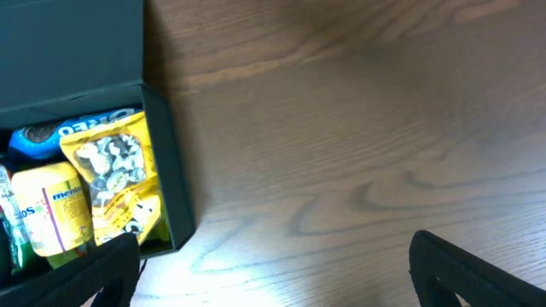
Straight-line distance, gripper fingertips to the yellow snack packet? Measure in m. Reply in plain English.
Answer:
Straight-line range from the fingertips to the yellow snack packet: 0.280m.
fingertips to the Oreo pack, forward component along the gripper's axis only? Measure in m. Use a full sentence.
Answer:
The axial distance from the jaws to the Oreo pack is 0.217m.
Does the Oreo pack lie on the left-hand or right-hand side of the gripper? Use a full sentence.
Answer:
Aligning the TCP with the Oreo pack requires a shift to the left.
